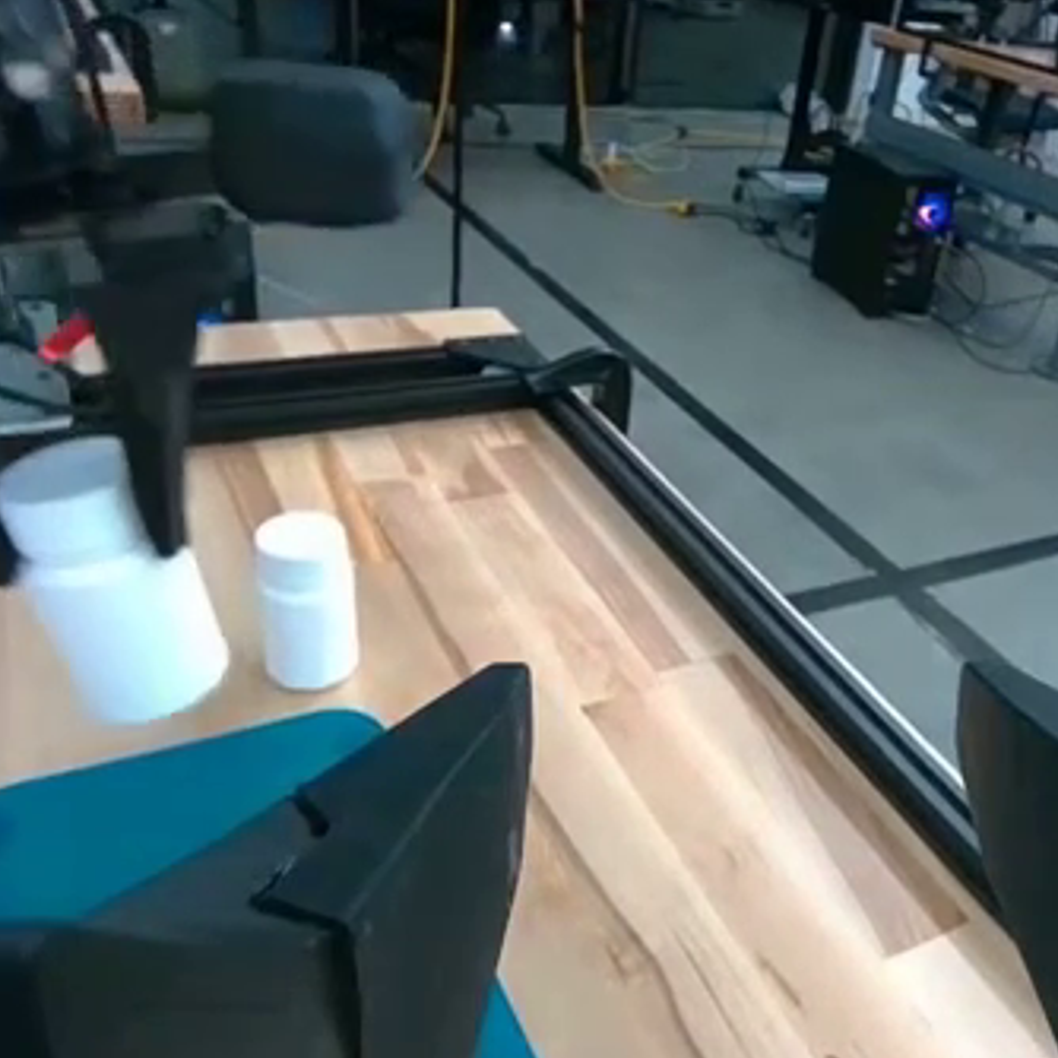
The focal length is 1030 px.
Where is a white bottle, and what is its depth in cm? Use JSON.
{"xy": [118, 597], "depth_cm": 25.9}
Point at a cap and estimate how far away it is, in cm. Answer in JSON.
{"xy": [61, 498], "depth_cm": 24.4}
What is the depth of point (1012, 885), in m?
0.094
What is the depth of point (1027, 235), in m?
3.762
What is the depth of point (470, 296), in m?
3.358
